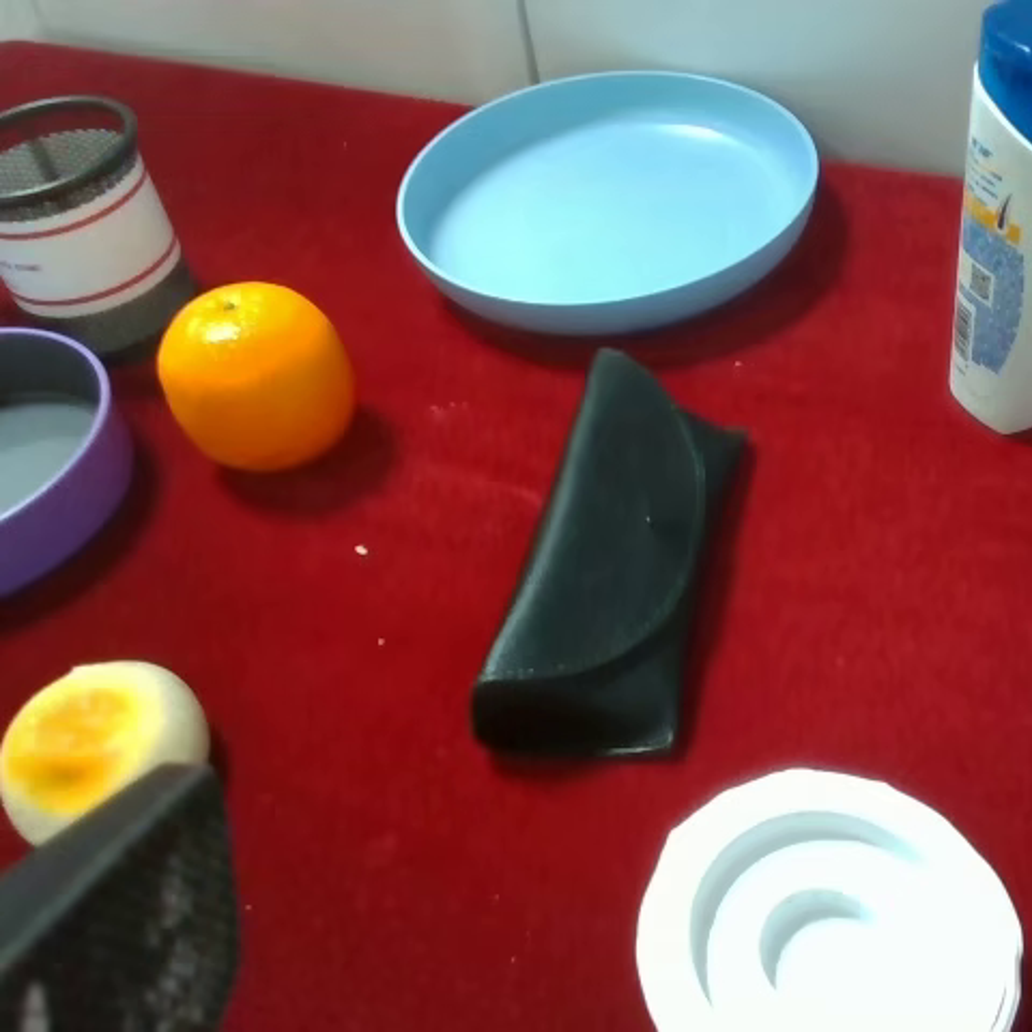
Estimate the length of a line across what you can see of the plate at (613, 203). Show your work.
Actual size ~ 20.3 cm
Edges: (398, 214), (814, 192)
Apparent size = sqrt((814 - 398)**2 + (214 - 192)**2) = 417 px
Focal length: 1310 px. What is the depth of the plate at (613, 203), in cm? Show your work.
Depth = focal length * actual size / apparent size = 1310 * 20.3 / 417 = 63.8 cm
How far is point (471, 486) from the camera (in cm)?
55.0
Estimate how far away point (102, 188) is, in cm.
57.9
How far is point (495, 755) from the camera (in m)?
0.457
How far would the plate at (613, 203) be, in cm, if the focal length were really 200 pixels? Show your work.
Depth = focal length * actual size / apparent size = 200 * 20.3 / 417 = 9.7 cm
